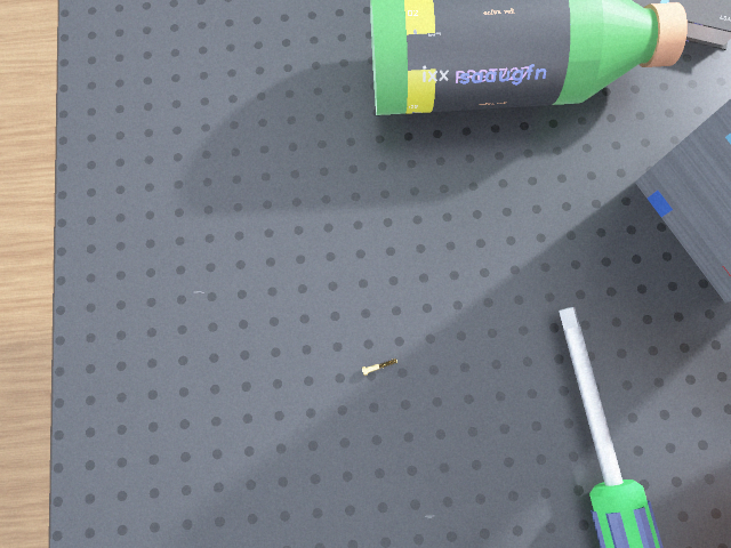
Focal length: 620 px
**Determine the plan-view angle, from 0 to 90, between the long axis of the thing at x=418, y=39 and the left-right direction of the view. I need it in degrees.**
3

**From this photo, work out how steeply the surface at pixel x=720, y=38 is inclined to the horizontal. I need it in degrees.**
89

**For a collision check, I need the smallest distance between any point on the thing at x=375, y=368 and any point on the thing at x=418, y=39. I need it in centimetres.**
12.4

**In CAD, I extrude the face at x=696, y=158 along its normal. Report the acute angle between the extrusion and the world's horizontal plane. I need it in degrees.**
0

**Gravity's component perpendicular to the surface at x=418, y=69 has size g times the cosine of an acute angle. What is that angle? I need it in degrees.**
47

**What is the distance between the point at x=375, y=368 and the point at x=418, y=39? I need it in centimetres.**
15.8

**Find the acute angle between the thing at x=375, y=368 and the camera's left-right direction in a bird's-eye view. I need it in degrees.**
18

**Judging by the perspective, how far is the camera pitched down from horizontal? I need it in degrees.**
78

